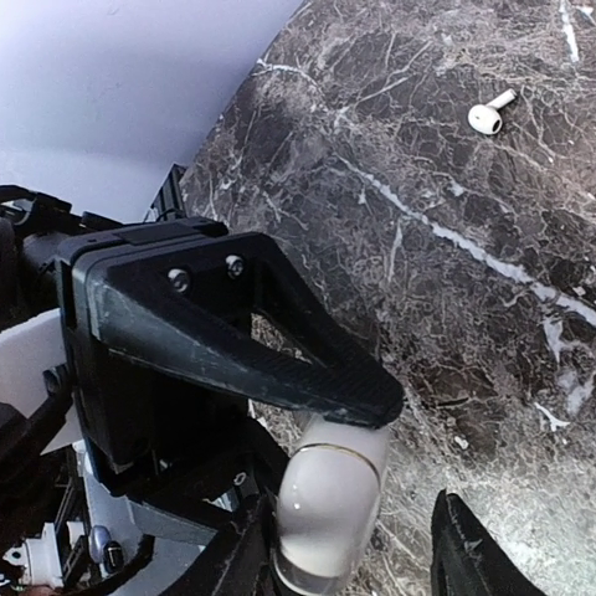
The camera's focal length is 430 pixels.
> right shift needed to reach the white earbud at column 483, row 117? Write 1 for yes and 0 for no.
1
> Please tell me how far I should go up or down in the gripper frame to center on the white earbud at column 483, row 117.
86 mm up.
